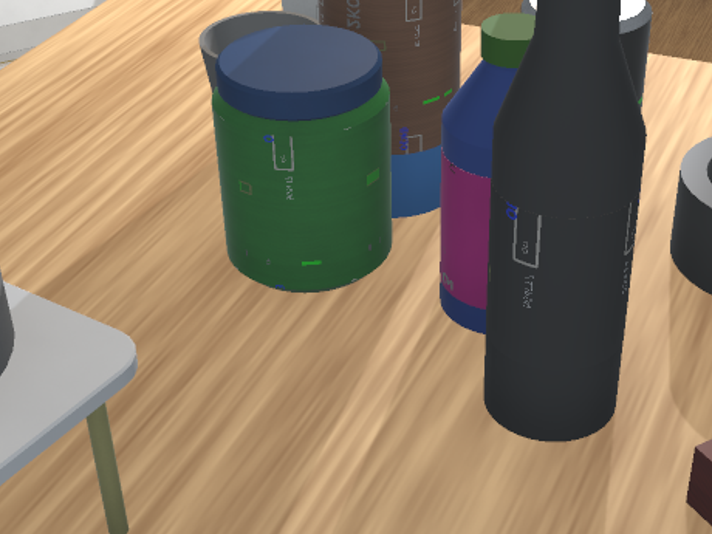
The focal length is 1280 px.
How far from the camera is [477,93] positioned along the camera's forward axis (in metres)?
0.570

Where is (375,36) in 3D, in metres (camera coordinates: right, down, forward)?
(0.010, -0.117, 0.652)

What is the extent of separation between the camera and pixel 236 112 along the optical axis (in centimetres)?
61.1

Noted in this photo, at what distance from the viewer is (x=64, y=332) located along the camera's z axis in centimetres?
47.0

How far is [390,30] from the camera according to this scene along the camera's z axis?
2.132ft

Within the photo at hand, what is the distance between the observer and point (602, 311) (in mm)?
522

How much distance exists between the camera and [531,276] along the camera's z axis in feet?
1.680

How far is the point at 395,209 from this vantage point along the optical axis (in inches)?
27.94

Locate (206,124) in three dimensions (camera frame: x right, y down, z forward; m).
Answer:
(-0.094, -0.090, 0.811)

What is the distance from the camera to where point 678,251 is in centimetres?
66.0

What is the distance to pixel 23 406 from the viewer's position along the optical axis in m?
0.435
